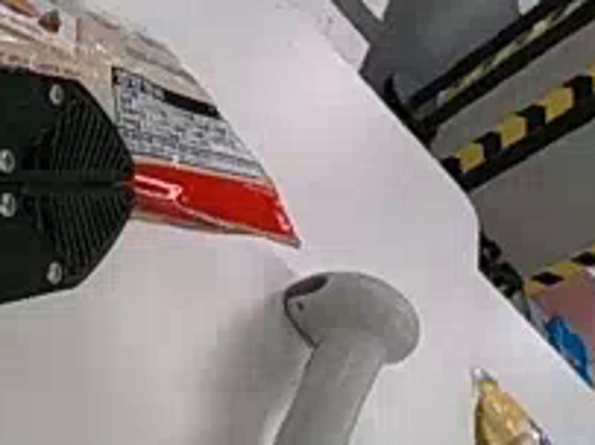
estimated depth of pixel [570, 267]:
2.55 meters
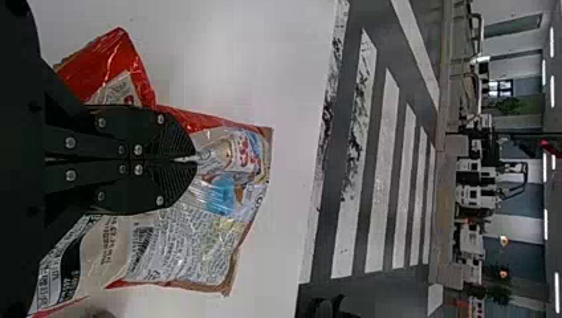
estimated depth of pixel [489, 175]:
8.20 meters
